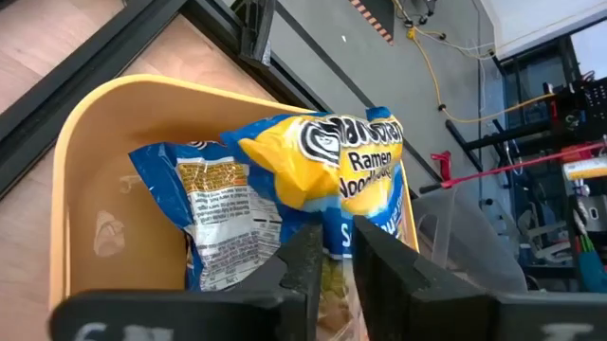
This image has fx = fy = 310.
<question>With depth held fixed, what translation aligns the gripper with the yellow bin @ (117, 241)? Use millimeters. Number only. Count left and down as positive.</question>
<answer>110, 33</answer>
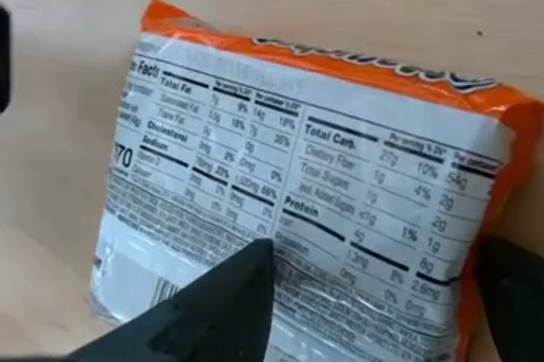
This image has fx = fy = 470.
<question>With depth held fixed, what translation aligns the gripper with the orange-yellow Maruchan packet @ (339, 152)? Use millimeters. Number only. Use signs: + is left and down.</question>
<answer>9, -26</answer>
